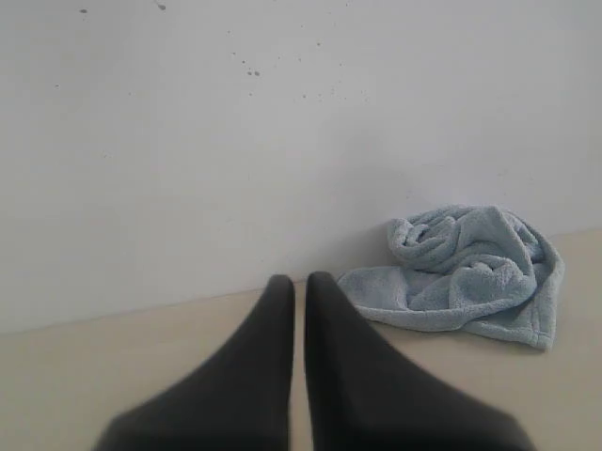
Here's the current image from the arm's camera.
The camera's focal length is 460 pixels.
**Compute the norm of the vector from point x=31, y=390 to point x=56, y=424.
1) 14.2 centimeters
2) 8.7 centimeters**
2

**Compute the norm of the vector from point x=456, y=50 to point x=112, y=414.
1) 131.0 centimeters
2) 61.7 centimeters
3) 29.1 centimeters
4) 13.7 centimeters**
2

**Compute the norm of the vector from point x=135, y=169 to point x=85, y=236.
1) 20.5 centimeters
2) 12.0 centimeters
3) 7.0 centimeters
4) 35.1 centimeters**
2

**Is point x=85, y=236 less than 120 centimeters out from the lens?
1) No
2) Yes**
2

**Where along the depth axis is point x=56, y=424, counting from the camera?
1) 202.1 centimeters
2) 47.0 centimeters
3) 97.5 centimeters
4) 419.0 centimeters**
2

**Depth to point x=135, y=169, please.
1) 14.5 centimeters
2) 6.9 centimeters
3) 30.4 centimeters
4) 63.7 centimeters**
4

